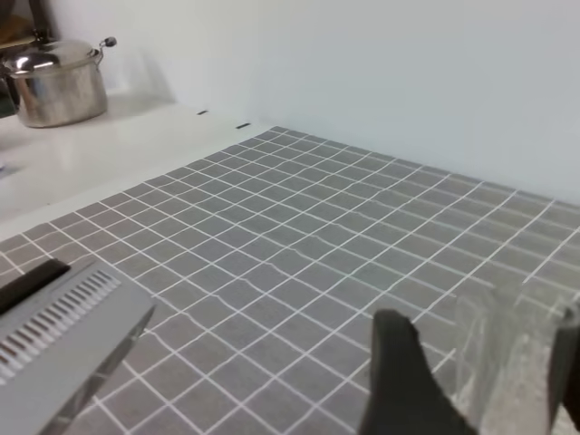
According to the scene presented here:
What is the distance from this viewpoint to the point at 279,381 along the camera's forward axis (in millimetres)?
460

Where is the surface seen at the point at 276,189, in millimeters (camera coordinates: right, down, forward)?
(-5, -61, 787)

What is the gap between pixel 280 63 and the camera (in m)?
0.954

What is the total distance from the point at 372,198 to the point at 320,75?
26.9 cm

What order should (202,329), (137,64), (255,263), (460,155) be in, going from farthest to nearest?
(137,64) → (460,155) → (255,263) → (202,329)

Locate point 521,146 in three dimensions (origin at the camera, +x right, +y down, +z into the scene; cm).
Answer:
(30.4, -10.9, 69.9)

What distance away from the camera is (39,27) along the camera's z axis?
1644 millimetres

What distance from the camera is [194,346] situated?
0.507m

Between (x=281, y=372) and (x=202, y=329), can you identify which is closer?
(x=281, y=372)

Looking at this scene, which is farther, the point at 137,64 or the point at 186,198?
the point at 137,64

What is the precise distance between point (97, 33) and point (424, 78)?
963 millimetres

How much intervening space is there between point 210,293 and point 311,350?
0.460 ft

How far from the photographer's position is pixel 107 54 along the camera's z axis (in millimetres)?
1402

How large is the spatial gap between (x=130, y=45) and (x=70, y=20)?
29.8cm

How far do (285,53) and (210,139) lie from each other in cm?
20.6

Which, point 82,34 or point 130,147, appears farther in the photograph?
point 82,34

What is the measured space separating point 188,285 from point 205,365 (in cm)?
13.1

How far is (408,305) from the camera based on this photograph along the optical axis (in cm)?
53.3

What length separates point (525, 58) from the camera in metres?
0.650

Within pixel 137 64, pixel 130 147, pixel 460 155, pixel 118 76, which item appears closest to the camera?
pixel 460 155

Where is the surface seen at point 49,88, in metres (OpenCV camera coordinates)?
(-0.478, -0.299, 1.152)

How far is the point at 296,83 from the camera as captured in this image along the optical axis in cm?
94.5

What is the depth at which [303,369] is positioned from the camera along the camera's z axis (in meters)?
0.471
